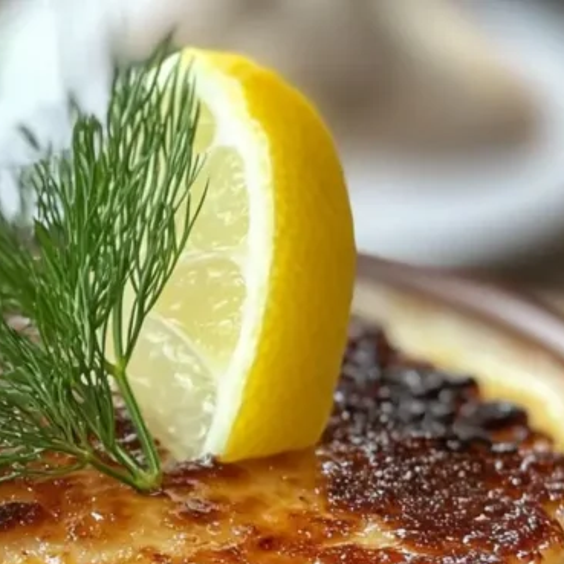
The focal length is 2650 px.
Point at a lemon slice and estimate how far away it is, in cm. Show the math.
Position in the image: (252, 277)
Edges: (231, 459), (274, 74)
Apparent size = √((274 − 231)² + (459 − 74)²) = 387 px
Actual size ≈ 3.8 cm
Depth = focal length × actual size ÷ apparent size = 2650 × 3.8 ÷ 387 = 26.0 cm
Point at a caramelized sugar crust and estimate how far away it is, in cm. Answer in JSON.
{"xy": [38, 552], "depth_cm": 25.7}
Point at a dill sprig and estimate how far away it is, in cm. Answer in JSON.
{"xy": [26, 304], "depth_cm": 26.8}
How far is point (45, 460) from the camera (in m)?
0.270
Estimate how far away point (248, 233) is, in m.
0.260
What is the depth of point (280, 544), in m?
0.257
